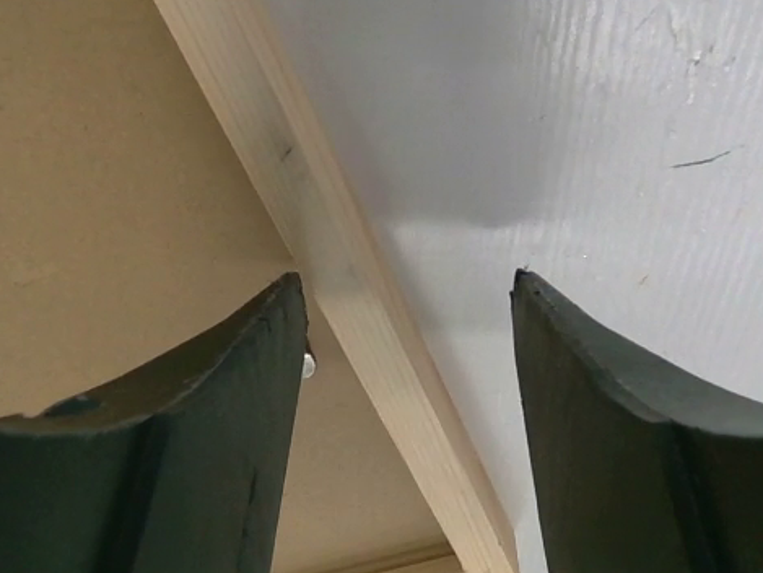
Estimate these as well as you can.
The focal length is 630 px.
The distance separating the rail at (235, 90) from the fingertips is 6.1 cm.
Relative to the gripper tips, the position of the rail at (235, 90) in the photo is higher.
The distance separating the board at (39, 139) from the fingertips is 9.9 cm.
